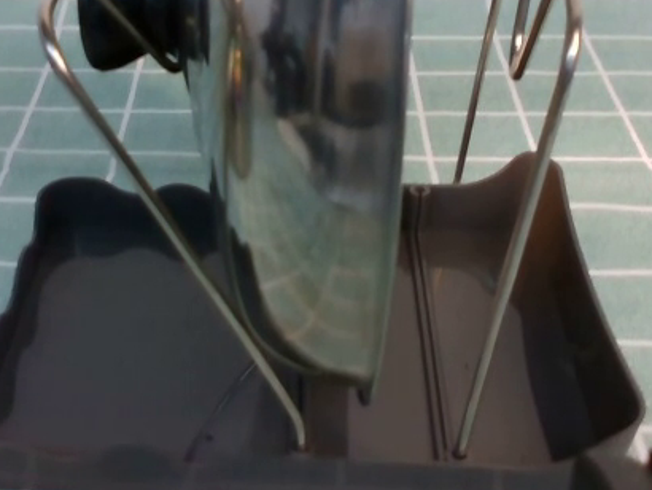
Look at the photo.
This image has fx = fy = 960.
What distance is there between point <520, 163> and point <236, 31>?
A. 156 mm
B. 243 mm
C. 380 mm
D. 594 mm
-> B. 243 mm
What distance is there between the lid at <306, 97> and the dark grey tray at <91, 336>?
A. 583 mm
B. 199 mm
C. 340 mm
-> B. 199 mm
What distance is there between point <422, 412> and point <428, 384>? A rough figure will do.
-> 14 mm
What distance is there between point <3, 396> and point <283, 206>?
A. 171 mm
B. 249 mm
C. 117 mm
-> A. 171 mm
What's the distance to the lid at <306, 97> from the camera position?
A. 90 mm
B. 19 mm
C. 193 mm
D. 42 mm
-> C. 193 mm
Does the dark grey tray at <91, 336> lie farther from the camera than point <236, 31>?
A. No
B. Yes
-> B. Yes
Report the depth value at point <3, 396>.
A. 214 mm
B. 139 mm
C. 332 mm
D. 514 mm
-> C. 332 mm
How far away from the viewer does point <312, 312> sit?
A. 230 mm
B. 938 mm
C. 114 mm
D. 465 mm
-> A. 230 mm
